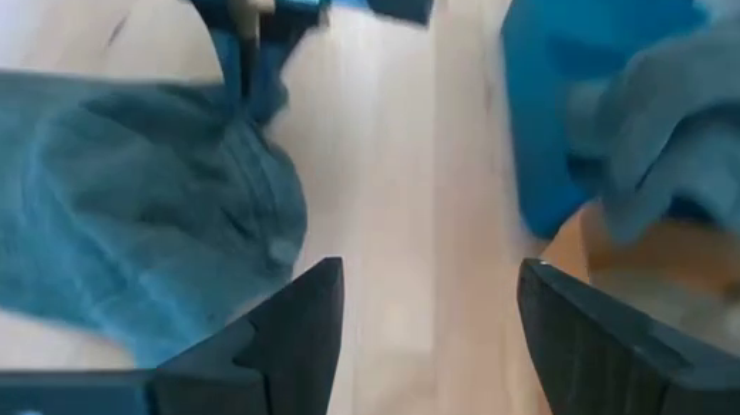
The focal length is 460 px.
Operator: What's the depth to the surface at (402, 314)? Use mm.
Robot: The depth is 280 millimeters.
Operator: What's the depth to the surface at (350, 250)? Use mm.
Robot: The depth is 294 millimeters.
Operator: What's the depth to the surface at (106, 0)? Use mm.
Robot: The depth is 345 millimeters.
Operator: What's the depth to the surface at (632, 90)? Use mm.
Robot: The depth is 252 millimeters.
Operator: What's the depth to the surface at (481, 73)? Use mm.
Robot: The depth is 404 millimeters.
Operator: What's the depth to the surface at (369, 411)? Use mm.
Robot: The depth is 249 millimeters.
